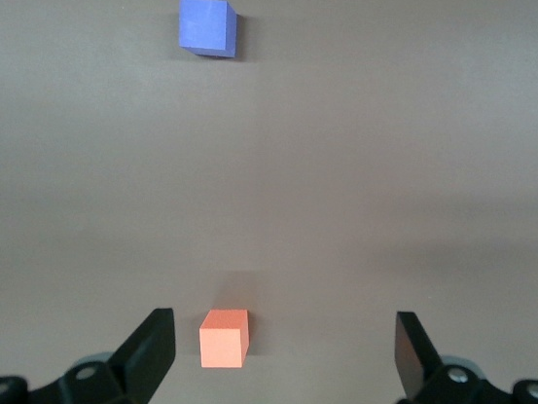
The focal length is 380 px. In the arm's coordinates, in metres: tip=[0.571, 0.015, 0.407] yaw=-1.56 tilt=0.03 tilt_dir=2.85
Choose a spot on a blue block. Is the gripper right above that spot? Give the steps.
Blue block: at (208, 19)
Where the gripper would land: (306, 182)
Error right in the picture ≈ -0.120 m
Error up in the picture ≈ 0.219 m
Picture right, in the arm's axes = (cos(yaw), sin(yaw)) = (cos(-1.56), sin(-1.56)) = (0.011, -1.000)
Picture up, in the arm's axes = (-sin(yaw), cos(yaw)) = (1.000, 0.011)
Move = error right · picture right + error up · picture up = -0.120 · (0.011, -1.000) + 0.219 · (1.000, 0.011) = (0.218, 0.122) m
Target = tip + move = (0.571, 0.015) + (0.218, 0.122) = (0.789, 0.137) m
Length of the move = √(0.218² + 0.122²) = 0.250 m
Lined up (within 0.02 m)? 0.250 ≥ 0.02, so no
